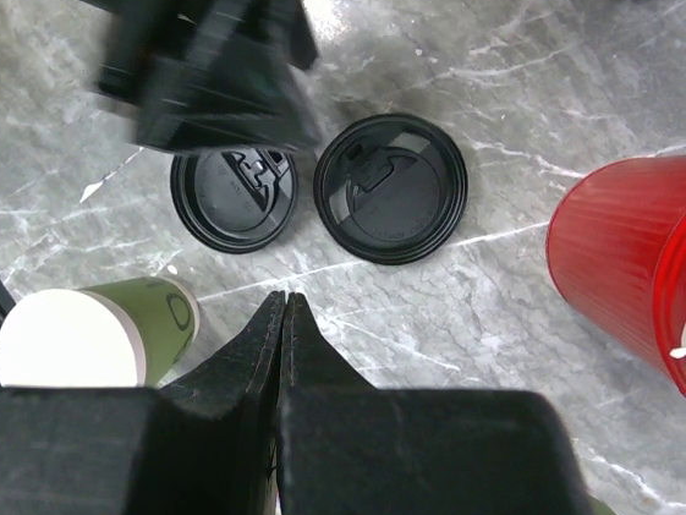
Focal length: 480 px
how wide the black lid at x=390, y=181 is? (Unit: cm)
9.1
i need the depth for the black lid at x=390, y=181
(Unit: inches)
11.9
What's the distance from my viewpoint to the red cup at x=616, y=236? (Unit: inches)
8.4
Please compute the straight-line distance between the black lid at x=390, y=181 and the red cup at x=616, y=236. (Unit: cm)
12.9
